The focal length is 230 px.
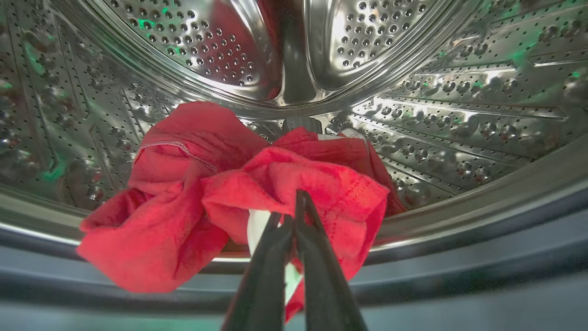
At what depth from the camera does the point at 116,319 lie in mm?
125

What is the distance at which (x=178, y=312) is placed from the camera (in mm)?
138

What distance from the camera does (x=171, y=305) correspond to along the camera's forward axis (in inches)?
5.44

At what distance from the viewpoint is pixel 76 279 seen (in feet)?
0.412

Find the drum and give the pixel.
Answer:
(459, 115)

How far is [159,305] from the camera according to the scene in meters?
0.137

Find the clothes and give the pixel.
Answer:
(183, 197)

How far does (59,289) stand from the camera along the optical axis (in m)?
0.120

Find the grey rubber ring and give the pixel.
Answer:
(459, 276)

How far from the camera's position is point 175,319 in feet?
0.444

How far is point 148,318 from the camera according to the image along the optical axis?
13.1cm
